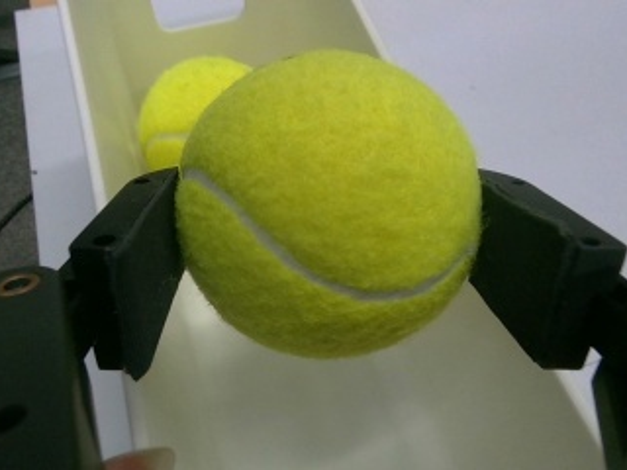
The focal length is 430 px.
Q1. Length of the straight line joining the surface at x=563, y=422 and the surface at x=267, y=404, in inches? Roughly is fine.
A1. 5 in

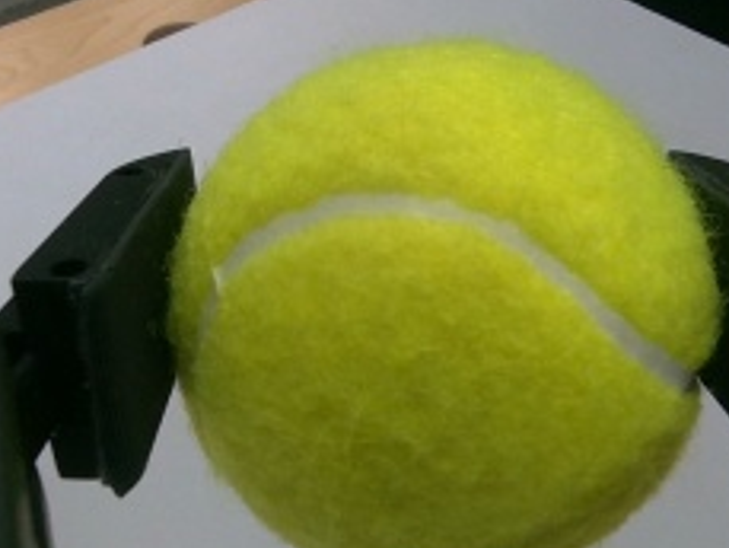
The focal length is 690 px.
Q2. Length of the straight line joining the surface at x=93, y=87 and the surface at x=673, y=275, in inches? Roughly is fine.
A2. 14 in

